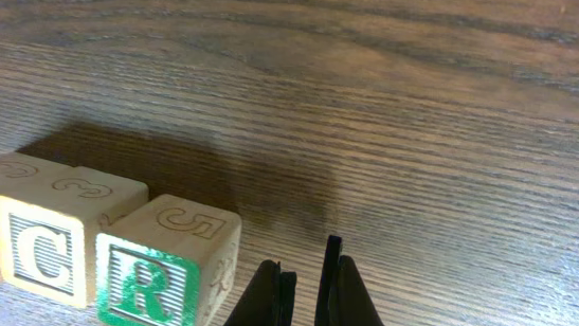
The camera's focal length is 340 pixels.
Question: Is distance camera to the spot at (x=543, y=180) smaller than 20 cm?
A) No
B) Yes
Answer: B

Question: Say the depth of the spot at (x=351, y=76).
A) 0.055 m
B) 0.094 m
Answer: B

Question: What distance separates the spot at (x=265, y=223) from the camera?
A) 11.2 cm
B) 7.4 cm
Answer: A

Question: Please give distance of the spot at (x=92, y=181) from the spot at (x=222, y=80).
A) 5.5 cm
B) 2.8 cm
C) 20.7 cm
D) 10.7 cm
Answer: A

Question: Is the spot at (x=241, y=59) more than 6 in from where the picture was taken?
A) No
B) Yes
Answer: A

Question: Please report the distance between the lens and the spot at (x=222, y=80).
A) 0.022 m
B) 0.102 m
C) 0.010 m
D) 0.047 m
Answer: B

